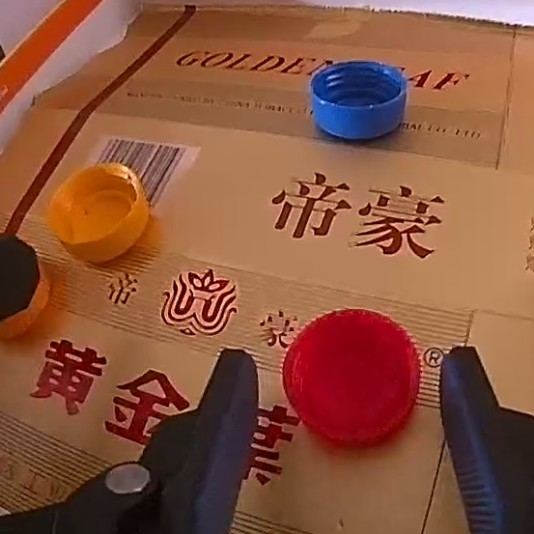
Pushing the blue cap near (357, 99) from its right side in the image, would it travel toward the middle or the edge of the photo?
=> The middle.
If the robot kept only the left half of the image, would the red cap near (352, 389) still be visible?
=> No.
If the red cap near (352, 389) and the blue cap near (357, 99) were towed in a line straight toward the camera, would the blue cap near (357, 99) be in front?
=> No.
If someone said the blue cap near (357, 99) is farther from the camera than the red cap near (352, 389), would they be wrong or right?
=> Right.
